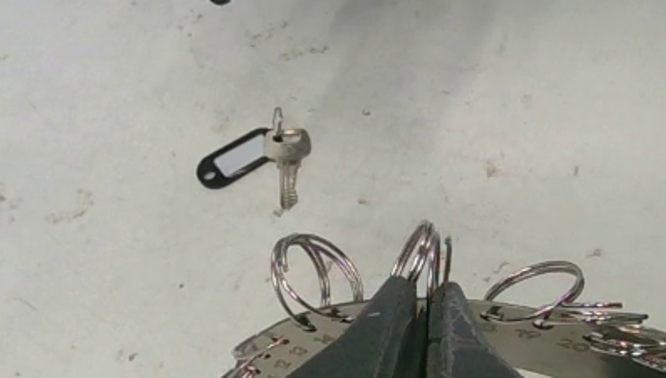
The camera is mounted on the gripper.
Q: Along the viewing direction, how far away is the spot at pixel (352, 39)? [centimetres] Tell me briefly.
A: Looks like 44.6 centimeters.
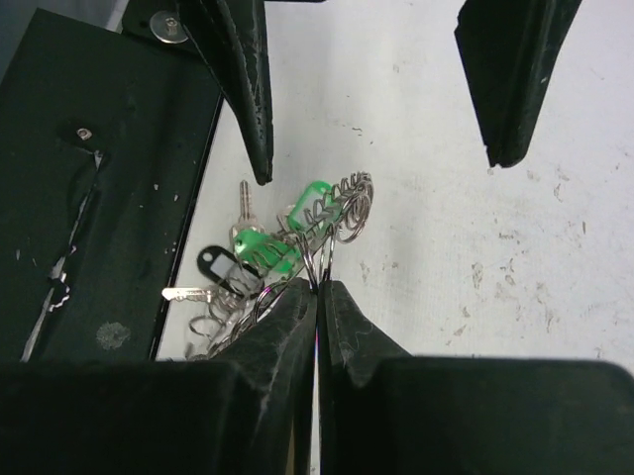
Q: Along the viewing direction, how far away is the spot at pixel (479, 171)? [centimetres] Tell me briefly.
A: Looks like 38.2 centimeters.
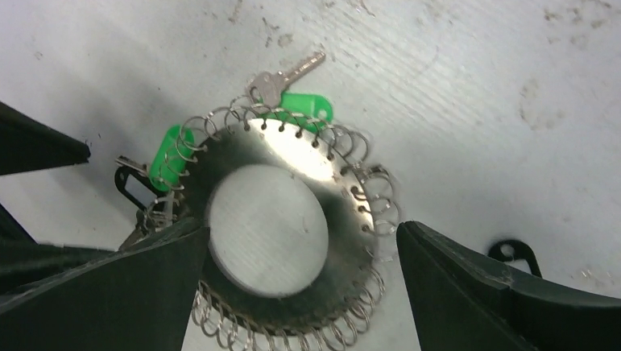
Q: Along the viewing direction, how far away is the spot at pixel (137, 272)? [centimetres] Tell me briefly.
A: Looks like 8.7 centimeters.
